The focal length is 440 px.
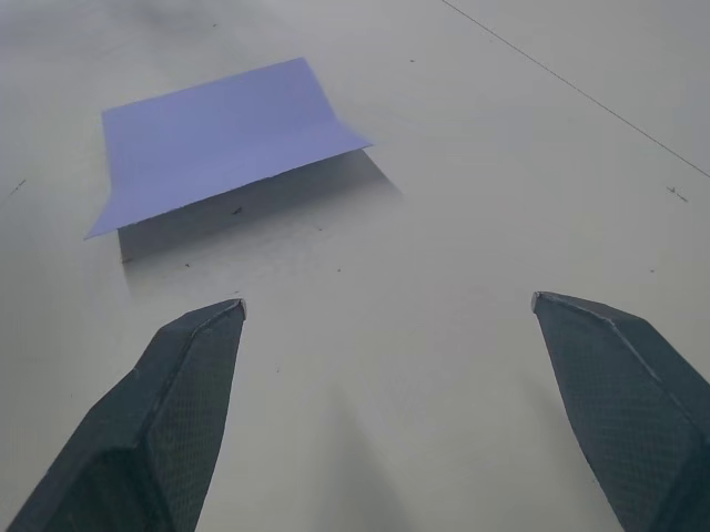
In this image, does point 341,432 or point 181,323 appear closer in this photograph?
point 181,323

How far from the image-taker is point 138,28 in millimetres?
337

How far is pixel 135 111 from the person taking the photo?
0.250 metres

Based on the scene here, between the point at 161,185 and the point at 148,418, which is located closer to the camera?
the point at 148,418

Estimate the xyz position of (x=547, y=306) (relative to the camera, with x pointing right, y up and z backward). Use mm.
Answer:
(43, -10, -96)

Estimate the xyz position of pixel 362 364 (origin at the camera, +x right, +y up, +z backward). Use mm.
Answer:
(3, -38, -161)

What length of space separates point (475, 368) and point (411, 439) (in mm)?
35

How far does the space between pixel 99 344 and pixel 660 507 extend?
18.8cm

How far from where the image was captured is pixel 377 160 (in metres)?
0.228

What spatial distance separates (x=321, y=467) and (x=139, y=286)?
114 mm

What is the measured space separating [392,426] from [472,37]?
0.271 metres

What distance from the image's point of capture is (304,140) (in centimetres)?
22.2

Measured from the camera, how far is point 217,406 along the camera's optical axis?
0.083 metres

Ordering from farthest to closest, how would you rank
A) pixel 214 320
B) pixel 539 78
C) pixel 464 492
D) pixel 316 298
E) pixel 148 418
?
1. pixel 539 78
2. pixel 316 298
3. pixel 464 492
4. pixel 214 320
5. pixel 148 418

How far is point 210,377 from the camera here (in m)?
0.079

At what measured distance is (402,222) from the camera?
203 mm

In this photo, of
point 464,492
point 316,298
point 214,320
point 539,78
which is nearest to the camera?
point 214,320

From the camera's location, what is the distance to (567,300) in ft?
0.289

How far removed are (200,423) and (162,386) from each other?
1.4 centimetres

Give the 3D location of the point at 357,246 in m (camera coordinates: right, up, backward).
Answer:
(0.001, 0.007, -0.197)

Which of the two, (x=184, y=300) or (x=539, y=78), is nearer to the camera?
(x=184, y=300)

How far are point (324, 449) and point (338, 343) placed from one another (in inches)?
1.57

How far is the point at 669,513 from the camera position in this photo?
0.061 metres
